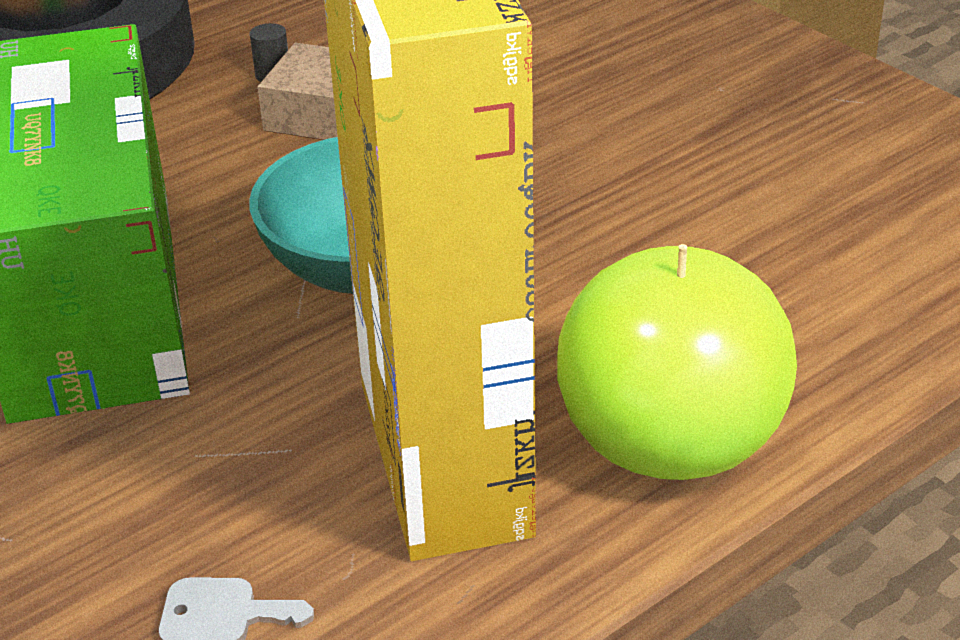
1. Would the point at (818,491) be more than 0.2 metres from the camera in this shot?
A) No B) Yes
B
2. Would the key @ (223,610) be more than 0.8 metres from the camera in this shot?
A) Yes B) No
B
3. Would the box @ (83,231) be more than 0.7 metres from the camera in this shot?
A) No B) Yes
A
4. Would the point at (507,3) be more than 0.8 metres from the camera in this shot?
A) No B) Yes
A
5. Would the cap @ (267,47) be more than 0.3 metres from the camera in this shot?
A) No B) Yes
B
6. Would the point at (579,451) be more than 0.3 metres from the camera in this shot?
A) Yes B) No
A
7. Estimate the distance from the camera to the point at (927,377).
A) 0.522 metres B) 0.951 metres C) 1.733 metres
A
